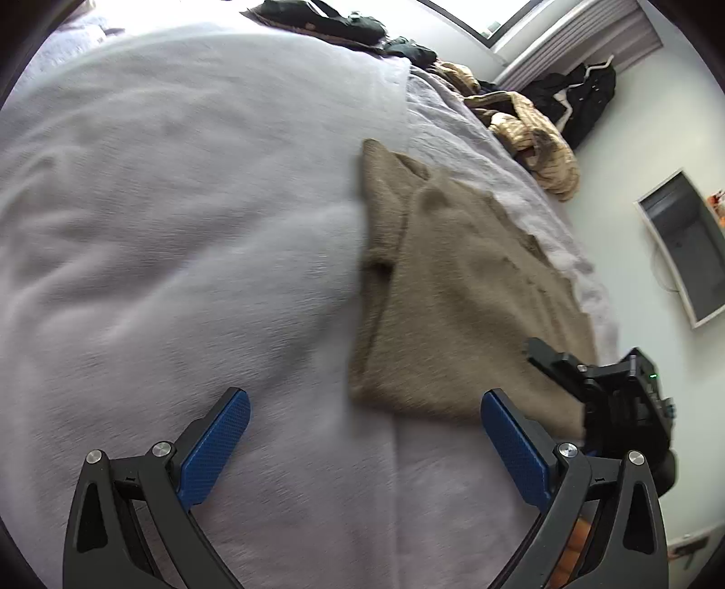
Input: Point to an olive-brown sweater, then give the depth in centimetres. Not visible? Then just say "N/A".
Output: (458, 290), 21.4 cm
Input: Of the surface at (366, 488) and the surface at (142, 374), which one is farther from the camera? Tell me briefly.
Output: The surface at (366, 488) sits farther back.
Input: Can the camera see the tan striped garment right now? Reply YES or NO.
Output: YES.
Input: Range to the bed at pixel (181, 226)? Tell me briefly. Not visible? Then just say "N/A".
Output: That's 12.0 cm.
Input: What distance is the surface at (227, 314) from the camera at? Tell me briefly.
Output: Somewhere near 11.7 cm.
